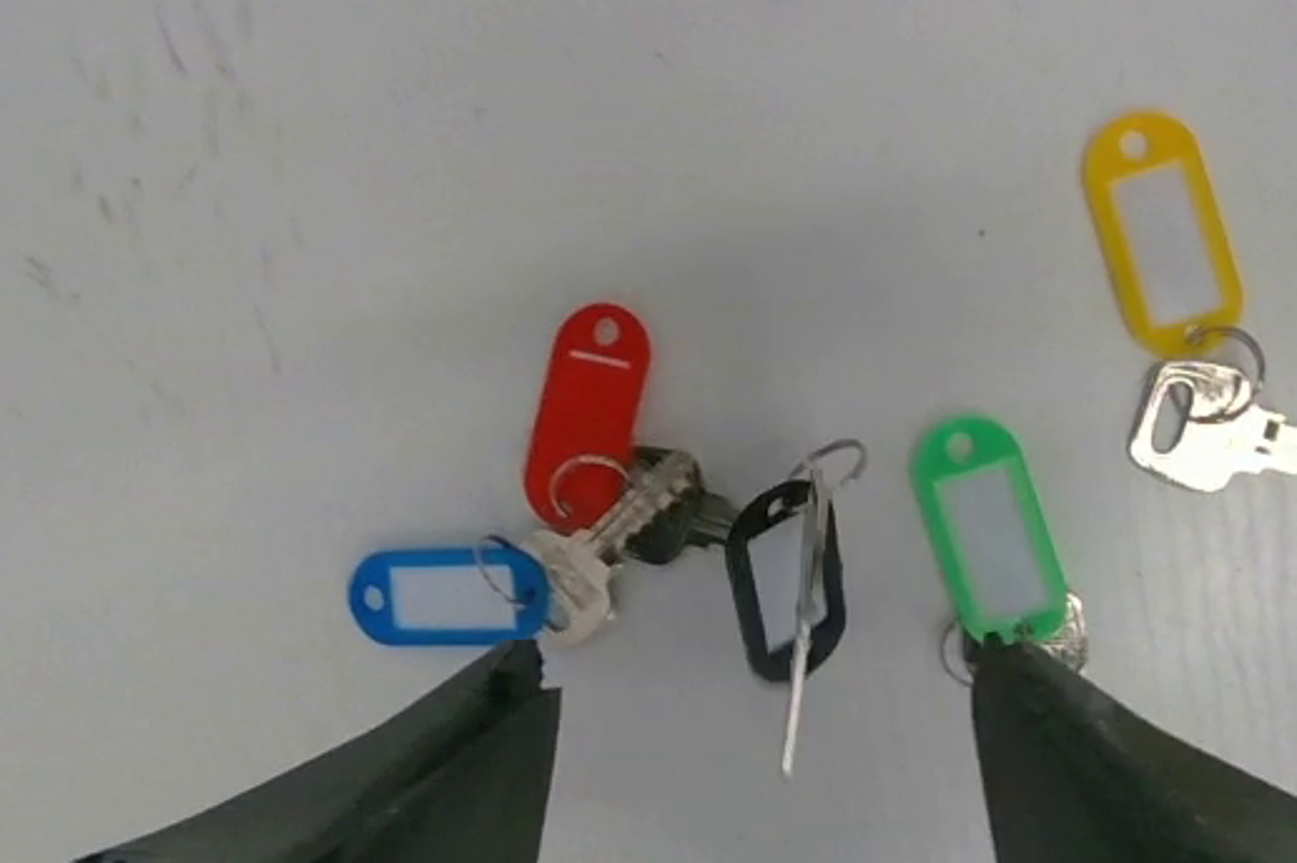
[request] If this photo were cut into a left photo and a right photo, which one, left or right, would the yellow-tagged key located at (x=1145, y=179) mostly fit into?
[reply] right
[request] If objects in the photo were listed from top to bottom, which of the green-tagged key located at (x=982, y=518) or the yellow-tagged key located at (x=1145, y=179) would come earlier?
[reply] the yellow-tagged key
